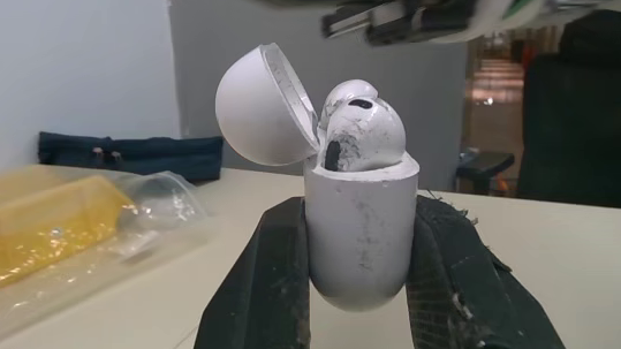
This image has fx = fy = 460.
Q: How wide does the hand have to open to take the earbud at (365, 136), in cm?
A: Close to 1.3 cm.
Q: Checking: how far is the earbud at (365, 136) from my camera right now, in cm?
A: About 7.4 cm.
